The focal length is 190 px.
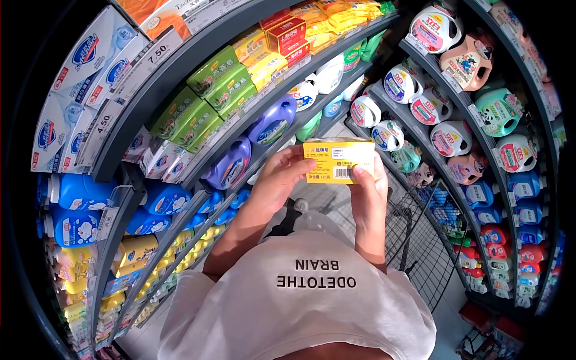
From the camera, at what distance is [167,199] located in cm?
42.7

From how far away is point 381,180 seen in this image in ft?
0.84

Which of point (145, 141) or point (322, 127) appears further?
point (322, 127)

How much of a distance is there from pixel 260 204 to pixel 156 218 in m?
0.42

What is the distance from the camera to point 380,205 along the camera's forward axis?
0.803 feet

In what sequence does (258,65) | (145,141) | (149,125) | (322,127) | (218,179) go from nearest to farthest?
1. (149,125)
2. (145,141)
3. (258,65)
4. (218,179)
5. (322,127)

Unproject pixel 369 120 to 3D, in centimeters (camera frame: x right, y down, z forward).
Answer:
(52.1, -43.8, 108.4)

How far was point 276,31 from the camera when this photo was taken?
299 mm

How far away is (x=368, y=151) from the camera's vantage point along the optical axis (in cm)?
23.2

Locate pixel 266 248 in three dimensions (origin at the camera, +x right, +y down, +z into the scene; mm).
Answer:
(-33, 84, 243)

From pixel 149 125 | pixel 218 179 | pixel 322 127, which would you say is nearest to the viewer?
pixel 149 125

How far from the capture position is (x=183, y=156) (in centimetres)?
36.0

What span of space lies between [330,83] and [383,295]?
2.716ft

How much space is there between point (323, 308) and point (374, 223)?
5.98 inches

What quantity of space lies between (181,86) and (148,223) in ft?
1.40

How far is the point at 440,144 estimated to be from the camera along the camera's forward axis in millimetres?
738

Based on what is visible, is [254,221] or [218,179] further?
[218,179]

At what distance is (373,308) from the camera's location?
172 millimetres

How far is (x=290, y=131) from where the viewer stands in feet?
2.68

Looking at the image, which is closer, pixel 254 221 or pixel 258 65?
pixel 254 221

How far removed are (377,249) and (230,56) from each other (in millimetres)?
434

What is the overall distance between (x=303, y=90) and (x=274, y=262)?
67.4cm

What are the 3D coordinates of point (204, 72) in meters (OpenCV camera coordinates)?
(-0.143, -0.191, 0.240)
